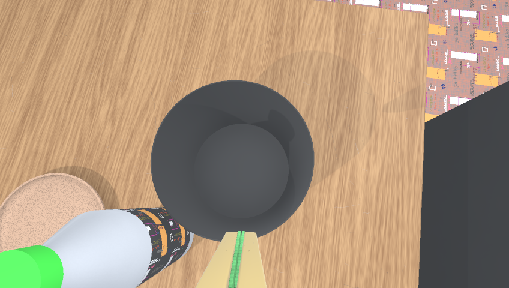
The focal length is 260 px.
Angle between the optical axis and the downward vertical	13 degrees
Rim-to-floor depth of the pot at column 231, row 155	9.1cm
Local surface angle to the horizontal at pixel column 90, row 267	65 degrees
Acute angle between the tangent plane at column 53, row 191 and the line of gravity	90 degrees
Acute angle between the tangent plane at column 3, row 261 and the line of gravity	90 degrees
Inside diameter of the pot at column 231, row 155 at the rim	13.5cm
